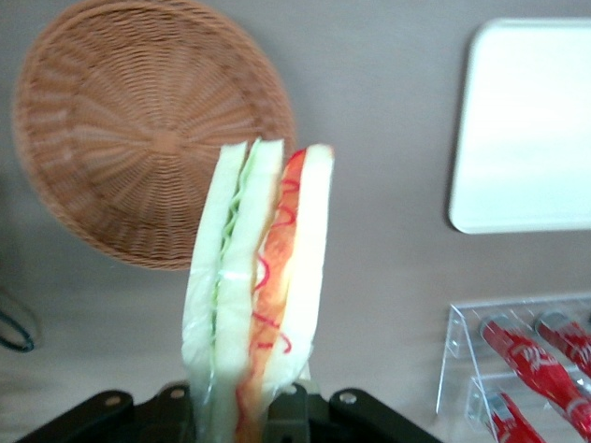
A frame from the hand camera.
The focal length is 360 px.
Between the basket located at (136,120) and the sandwich located at (258,288), the lens is nearest to the sandwich.
As the crow flies, the sandwich located at (258,288) to the basket located at (136,120) is 14.9 inches.
The camera sees the spot at (244,35) at a depth of 14.2 inches.
From the camera's viewpoint, the closer of the spot at (113,51) and the spot at (358,317) is the spot at (113,51).
The spot at (381,131) is at a depth of 18.0 inches.
In camera coordinates, the spot at (371,399) has a depth of 4.3 inches.
The distance between the lens and the spot at (402,290) is 21.1 inches.
